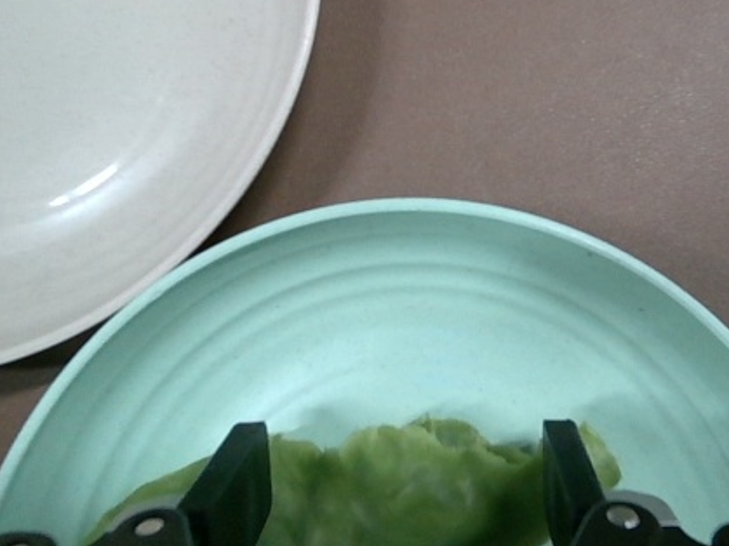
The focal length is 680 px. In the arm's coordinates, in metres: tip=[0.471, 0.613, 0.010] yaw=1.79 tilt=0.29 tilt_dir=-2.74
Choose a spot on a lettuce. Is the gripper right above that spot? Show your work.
Lettuce: pixel (385, 519)
Going straight down, the gripper lands at: (405, 444)
Offset right in the picture ≈ -0.003 m
Offset up in the picture ≈ -0.013 m
Picture right, in the arm's axes = (cos(yaw), sin(yaw)) = (cos(1.79), sin(1.79)) = (-0.217, 0.976)
Picture up, in the arm's axes = (-sin(yaw), cos(yaw)) = (-0.976, -0.217)
Move = offset right · picture right + offset up · picture up = -0.003 · (-0.217, 0.976) + (-0.013) · (-0.976, -0.217) = (0.013, 0.000) m
Goal = tip + move = (0.471, 0.613) + (0.013, 0.000) = (0.484, 0.613) m
Distance to move = √(0.013² + 0.000²) = 0.013 m
Lined up (within 0.02 m)? 0.013 < 0.02, so yes
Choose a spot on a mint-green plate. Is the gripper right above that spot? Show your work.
Mint-green plate: pixel (413, 303)
Going straight down, the gripper lands at: (405, 444)
Offset right in the picture ≈ 0.003 m
Offset up in the picture ≈ 0.034 m
Picture right, in the arm's axes = (cos(yaw), sin(yaw)) = (cos(1.79), sin(1.79)) = (-0.217, 0.976)
Picture up, in the arm's axes = (-sin(yaw), cos(yaw)) = (-0.976, -0.217)
Move = offset right · picture right + offset up · picture up = 0.003 · (-0.217, 0.976) + 0.034 · (-0.976, -0.217) = (-0.034, -0.004) m
Goal = tip + move = (0.471, 0.613) + (-0.034, -0.004) = (0.437, 0.609) m
Distance to move = √((-0.034)² + (-0.004)²) = 0.034 m
Lined up (within 0.02 m)? 0.034 ≥ 0.02, so no
